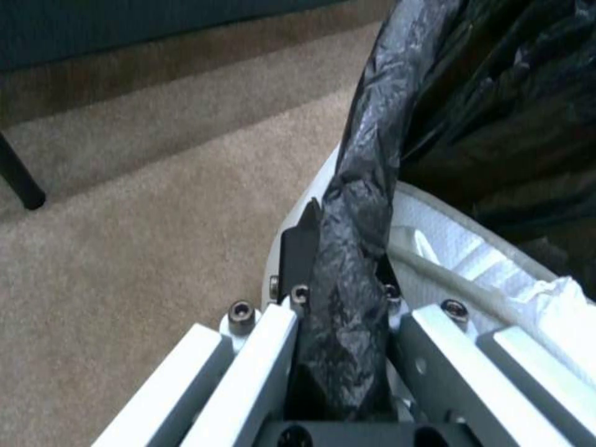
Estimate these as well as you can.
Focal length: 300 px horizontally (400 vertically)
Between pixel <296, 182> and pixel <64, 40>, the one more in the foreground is pixel <64, 40>.
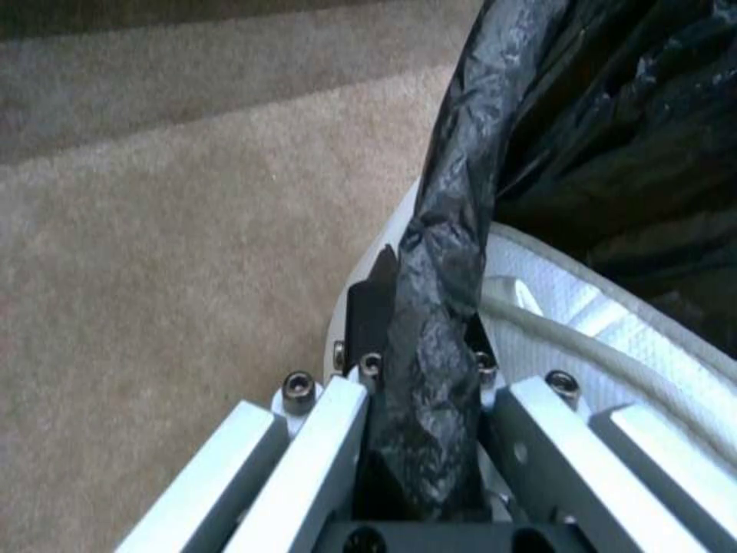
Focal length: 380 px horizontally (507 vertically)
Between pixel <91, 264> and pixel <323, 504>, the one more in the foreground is pixel <323, 504>.
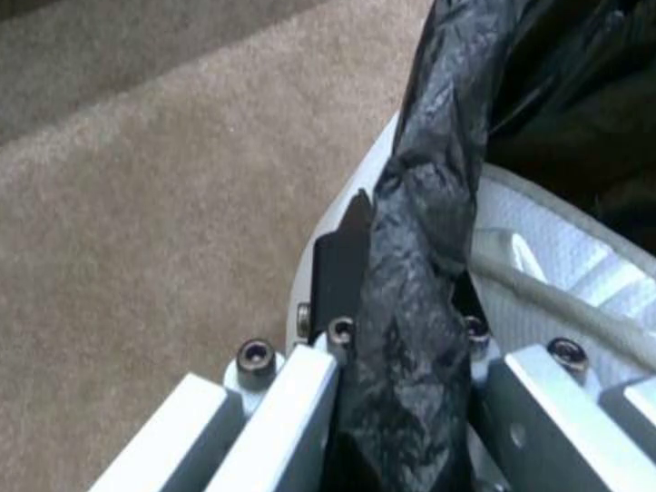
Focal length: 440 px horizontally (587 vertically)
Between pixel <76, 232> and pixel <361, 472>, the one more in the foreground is pixel <361, 472>.
